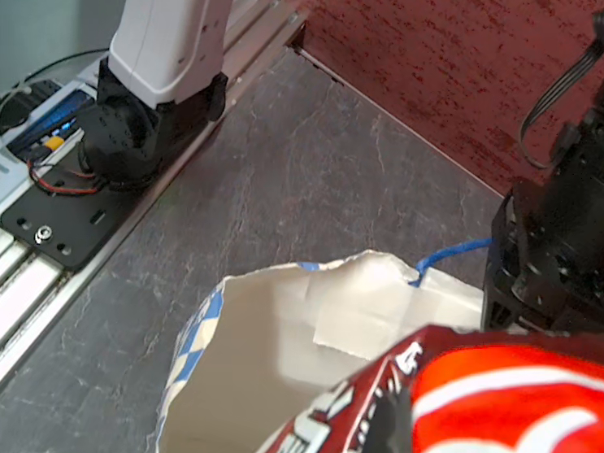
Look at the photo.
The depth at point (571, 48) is 576 millimeters.
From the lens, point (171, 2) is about 338 millimeters away.
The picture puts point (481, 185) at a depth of 721 millimeters.
